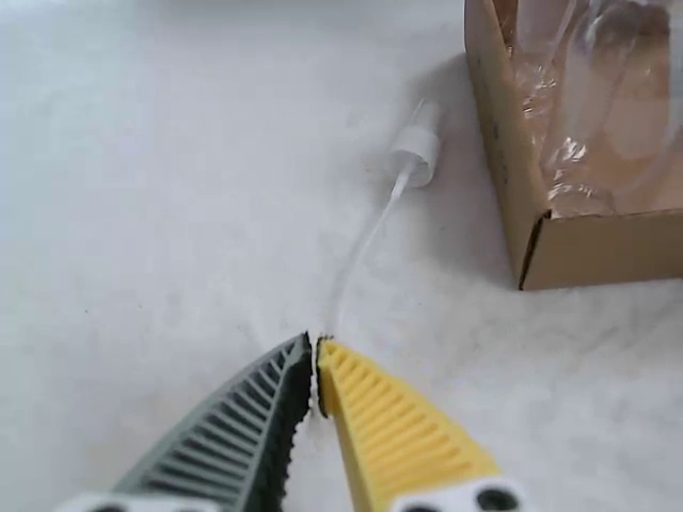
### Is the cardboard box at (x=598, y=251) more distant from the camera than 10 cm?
yes

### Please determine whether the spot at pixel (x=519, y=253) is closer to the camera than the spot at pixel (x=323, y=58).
yes

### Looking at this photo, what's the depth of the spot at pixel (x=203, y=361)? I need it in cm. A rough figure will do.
20

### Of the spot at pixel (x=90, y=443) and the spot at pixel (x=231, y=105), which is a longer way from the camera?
spot at pixel (x=231, y=105)

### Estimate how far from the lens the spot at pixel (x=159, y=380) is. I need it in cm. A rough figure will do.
20

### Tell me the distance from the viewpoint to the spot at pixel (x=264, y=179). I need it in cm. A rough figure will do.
25

